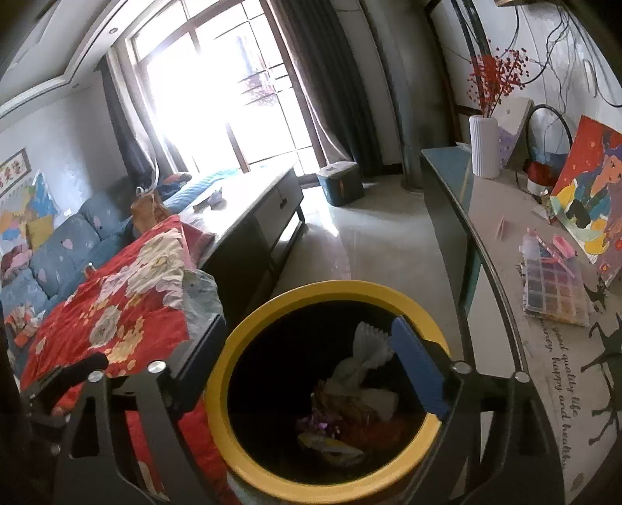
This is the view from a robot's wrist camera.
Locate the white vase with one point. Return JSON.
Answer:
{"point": [484, 145]}
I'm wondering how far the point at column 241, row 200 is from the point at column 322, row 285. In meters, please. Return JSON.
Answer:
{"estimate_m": 0.888}
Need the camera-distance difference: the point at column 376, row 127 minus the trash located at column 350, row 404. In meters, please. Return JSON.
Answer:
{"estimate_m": 1.260}
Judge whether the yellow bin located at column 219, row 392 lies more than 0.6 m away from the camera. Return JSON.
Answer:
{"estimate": false}
